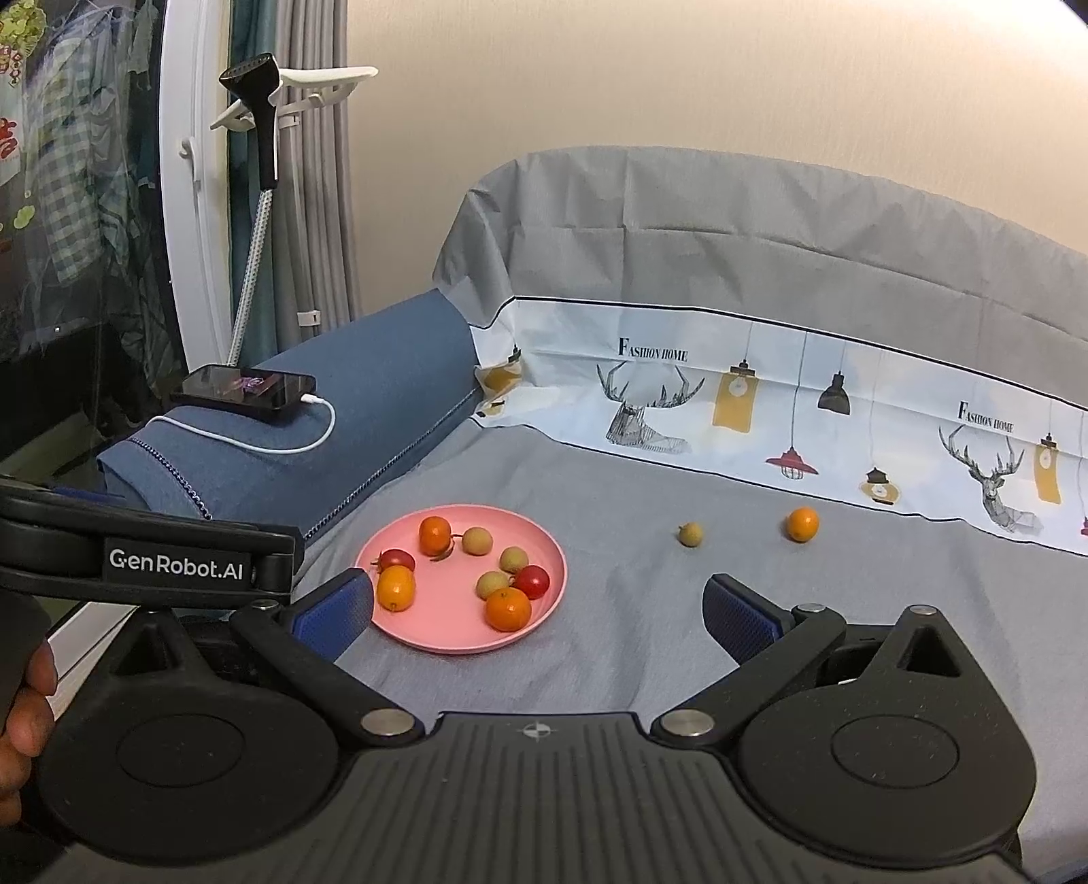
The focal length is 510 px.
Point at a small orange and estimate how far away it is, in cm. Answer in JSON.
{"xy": [508, 609], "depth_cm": 40.8}
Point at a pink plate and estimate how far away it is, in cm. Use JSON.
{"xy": [443, 621], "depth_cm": 42.1}
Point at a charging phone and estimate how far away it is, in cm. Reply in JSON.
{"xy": [262, 394], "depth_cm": 44.0}
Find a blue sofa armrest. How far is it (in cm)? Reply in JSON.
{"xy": [398, 379], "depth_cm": 60.9}
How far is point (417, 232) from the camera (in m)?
1.059
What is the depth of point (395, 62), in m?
0.867
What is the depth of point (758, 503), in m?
0.589
